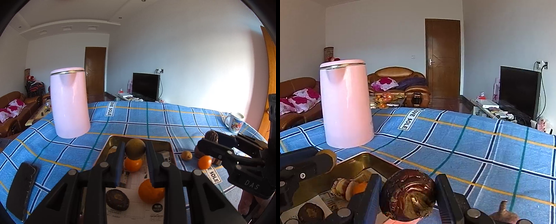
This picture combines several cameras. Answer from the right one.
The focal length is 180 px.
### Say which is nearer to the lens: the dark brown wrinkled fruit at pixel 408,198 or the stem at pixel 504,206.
The dark brown wrinkled fruit.

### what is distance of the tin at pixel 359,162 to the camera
Roughly 0.30 meters.

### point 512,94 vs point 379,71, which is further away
Point 379,71.

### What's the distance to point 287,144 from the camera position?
Roughly 0.38 meters.

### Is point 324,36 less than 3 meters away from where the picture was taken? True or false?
False.

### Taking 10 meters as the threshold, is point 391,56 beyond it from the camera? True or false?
False.

